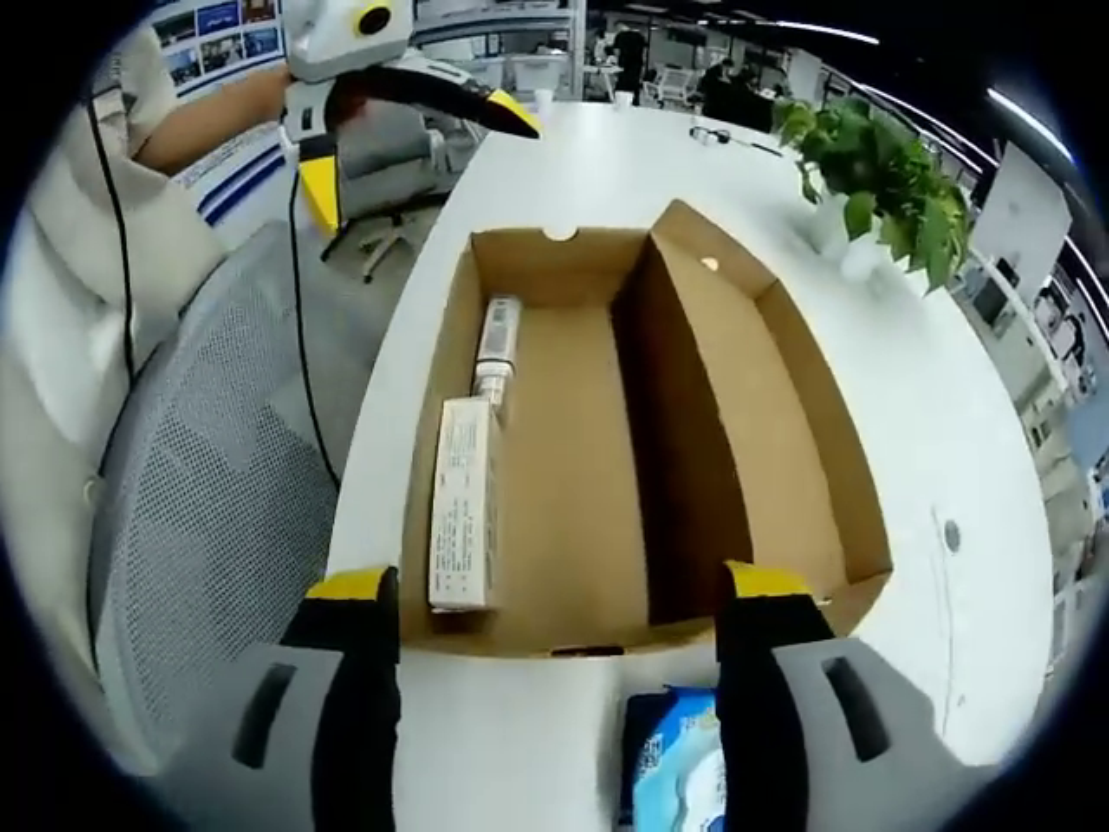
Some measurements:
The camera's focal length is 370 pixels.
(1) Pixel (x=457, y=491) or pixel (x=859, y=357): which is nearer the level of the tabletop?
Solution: pixel (x=859, y=357)
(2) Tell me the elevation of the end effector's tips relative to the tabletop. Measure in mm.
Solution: 100
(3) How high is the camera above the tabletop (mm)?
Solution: 237
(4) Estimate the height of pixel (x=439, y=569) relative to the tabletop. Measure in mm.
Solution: 65
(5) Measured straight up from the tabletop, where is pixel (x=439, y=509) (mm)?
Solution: 65
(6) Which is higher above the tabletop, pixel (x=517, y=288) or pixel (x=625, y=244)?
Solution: pixel (x=625, y=244)
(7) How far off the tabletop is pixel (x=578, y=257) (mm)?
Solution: 62
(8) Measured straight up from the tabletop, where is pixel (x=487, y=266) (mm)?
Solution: 56
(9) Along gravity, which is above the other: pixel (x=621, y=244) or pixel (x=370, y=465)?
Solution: pixel (x=621, y=244)
